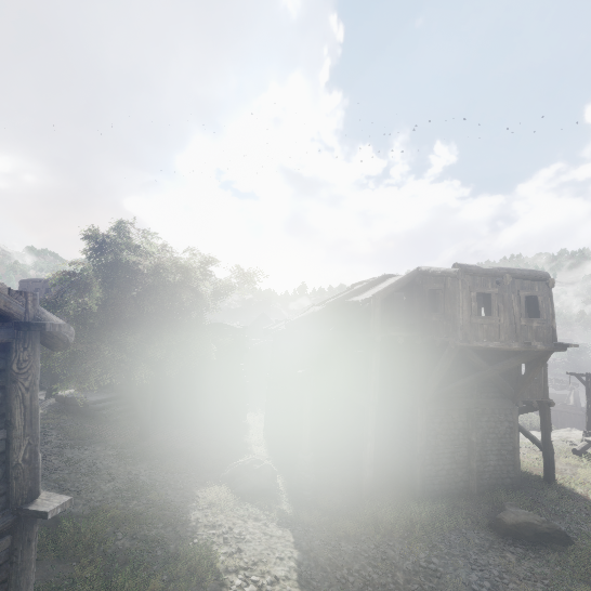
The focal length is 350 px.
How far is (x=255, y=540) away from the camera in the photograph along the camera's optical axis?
10.4 meters

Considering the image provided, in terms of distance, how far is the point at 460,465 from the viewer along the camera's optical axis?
1516 cm

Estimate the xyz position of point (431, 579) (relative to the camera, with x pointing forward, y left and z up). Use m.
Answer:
(9.77, -3.85, -8.10)

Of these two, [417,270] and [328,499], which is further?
[417,270]

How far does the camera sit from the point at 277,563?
31.3ft

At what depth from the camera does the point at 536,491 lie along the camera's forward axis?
51.6 ft

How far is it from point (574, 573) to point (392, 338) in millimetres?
8926

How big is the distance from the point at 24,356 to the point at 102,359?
9650 mm

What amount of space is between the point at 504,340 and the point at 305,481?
9662mm

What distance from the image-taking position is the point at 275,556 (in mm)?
9751

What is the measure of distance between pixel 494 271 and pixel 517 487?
396 inches

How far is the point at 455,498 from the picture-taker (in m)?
14.6

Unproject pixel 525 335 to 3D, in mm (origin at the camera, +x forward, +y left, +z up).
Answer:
(14206, -9250, -1645)

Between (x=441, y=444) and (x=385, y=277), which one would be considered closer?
(x=441, y=444)

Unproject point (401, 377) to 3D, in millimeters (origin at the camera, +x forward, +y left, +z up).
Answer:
(16397, -4953, -3912)

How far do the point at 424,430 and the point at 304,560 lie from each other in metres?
7.48

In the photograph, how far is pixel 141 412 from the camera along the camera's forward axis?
18098 mm

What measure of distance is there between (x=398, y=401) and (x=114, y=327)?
14.0 metres

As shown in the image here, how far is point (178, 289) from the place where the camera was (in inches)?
601

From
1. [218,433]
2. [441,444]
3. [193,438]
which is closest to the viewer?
[441,444]

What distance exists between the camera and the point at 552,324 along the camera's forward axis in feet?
47.8

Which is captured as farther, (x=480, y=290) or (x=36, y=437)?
(x=480, y=290)

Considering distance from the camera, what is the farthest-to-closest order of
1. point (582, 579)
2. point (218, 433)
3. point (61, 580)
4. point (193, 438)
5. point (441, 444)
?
point (218, 433)
point (193, 438)
point (441, 444)
point (582, 579)
point (61, 580)
